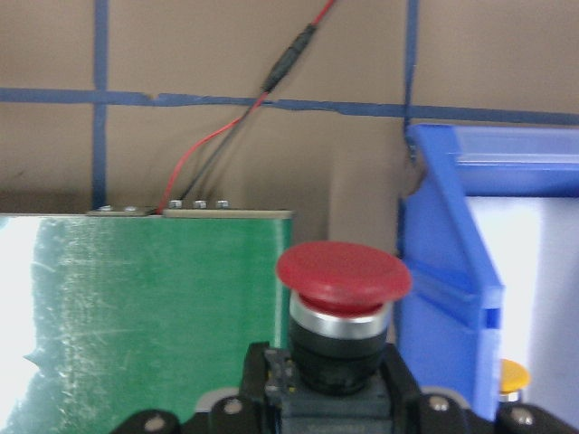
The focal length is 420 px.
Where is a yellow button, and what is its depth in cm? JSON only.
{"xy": [516, 379], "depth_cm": 30.7}
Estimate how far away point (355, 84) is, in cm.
33.6
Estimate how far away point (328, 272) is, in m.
0.128
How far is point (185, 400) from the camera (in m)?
0.267
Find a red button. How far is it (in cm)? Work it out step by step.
Pixel: (346, 279)
Opposite edges: (280, 278), (410, 278)
Span in pixels = 410 - 280 = 130 px
Physical span ≈ 4.1 cm
Distance = focal length × physical span / span in pixels = 420 × 4.1 / 130 = 13.2 cm
